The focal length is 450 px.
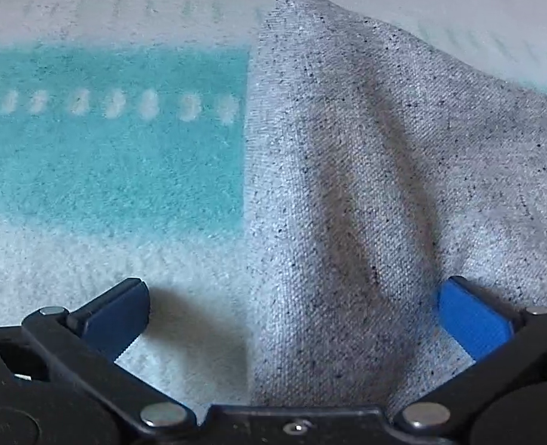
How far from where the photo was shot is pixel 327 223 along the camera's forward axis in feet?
0.473

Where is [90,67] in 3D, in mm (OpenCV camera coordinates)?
(-97, -79, 212)

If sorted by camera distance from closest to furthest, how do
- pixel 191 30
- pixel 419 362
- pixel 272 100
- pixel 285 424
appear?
pixel 285 424 < pixel 419 362 < pixel 272 100 < pixel 191 30

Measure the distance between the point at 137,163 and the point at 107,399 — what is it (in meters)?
0.136

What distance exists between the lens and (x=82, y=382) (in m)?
0.072

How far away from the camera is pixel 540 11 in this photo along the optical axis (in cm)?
32.4

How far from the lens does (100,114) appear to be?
7.83 inches

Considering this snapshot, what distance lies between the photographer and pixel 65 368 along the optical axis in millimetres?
75

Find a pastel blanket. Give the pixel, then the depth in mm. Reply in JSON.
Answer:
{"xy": [53, 160], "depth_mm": 183}

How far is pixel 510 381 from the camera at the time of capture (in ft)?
0.226

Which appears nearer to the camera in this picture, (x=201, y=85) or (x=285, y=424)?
(x=285, y=424)

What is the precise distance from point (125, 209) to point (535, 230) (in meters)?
0.163

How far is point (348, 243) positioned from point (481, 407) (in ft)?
0.275

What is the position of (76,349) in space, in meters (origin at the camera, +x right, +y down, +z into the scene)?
(-0.039, 0.026, 0.081)

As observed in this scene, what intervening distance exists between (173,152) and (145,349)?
8.7cm

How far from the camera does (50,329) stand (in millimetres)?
88

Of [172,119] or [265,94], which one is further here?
[172,119]

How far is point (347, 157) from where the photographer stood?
0.155 meters
